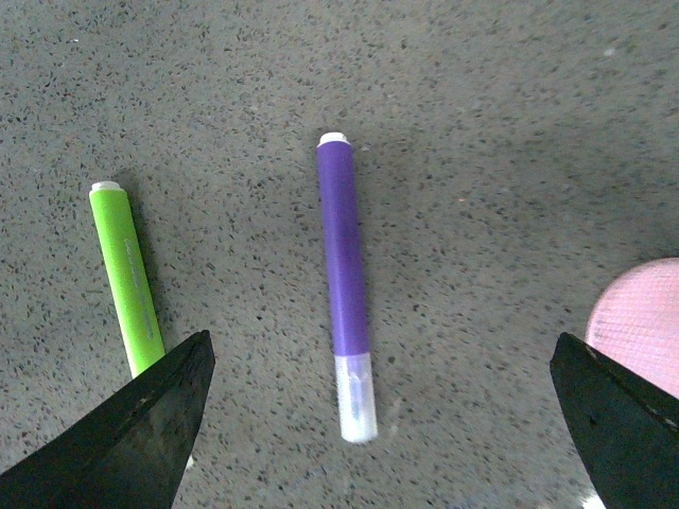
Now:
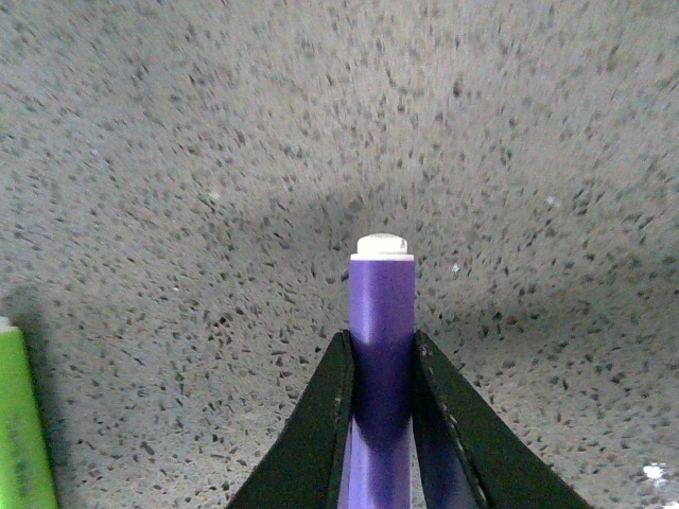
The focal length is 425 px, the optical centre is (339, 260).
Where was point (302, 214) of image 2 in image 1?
[310, 119]
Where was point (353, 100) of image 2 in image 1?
[341, 50]
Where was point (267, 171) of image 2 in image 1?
[287, 93]
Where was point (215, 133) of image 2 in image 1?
[254, 70]
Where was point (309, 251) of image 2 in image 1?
[313, 141]
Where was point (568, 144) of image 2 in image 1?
[468, 76]
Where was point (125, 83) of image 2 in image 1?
[195, 39]
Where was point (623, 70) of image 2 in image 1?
[498, 34]
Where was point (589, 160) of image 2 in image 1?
[480, 85]
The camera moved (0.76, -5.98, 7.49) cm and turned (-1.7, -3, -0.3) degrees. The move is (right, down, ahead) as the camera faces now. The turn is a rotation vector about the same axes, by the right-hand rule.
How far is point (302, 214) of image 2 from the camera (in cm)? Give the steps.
In image 1: (310, 119)
Lens distortion: small
Without the rotation = (310, 119) rotated by (1.7, 3, 0.3) degrees = (333, 105)
Shift in y = 105 − 214 = -109 px
Pixels from centre = 105 − 260 = -155 px
Depth = (focal length × move down − pixels from centre × move ahead) / shift = (425 × (-5.98) − (-155) × 7.49) / (-109) = (-2541.5 − (-1160.95)) / (-109) = -1380.55 / (-109) = 12.7 cm
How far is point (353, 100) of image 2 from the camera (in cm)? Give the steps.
In image 1: (341, 50)
Lens distortion: small
Without the rotation = (341, 50) rotated by (1.7, 3, 0.3) degrees = (365, 34)
Shift in y = 34 − 100 = -66 px
Pixels from centre = 34 − 260 = -226 px
Depth = (focal length × move down − pixels from centre × move ahead) / shift = (425 × (-5.98) − (-226) × 7.49) / (-66) = (-2541.5 − (-1692.74)) / (-66) = -848.76 / (-66) = 12.9 cm
